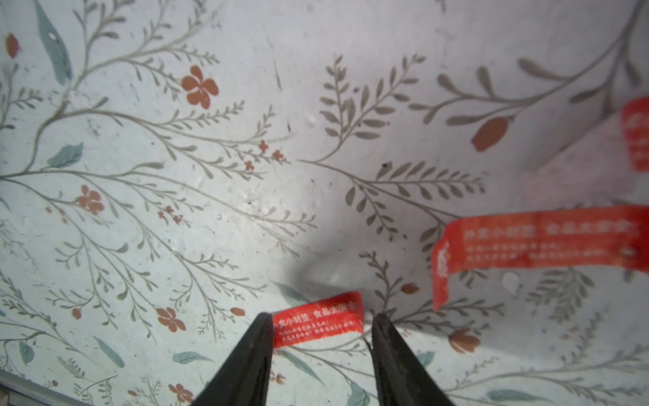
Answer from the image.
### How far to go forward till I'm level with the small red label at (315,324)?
1.1 cm.

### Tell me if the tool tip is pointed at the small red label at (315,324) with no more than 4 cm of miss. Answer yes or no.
Yes.

